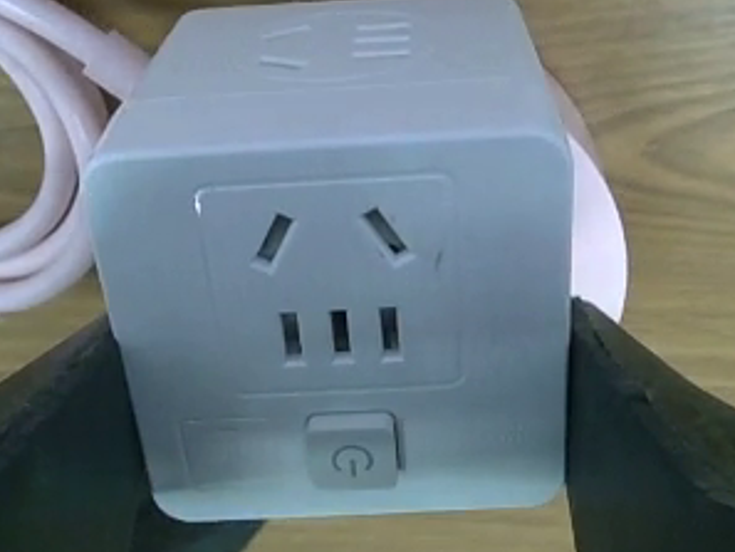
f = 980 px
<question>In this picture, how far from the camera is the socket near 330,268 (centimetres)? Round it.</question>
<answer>12cm.</answer>
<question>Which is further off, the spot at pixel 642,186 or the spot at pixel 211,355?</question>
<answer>The spot at pixel 642,186.</answer>
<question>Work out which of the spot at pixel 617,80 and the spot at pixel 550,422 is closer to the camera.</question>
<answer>The spot at pixel 550,422.</answer>
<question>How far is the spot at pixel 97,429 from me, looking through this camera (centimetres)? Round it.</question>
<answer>12cm.</answer>
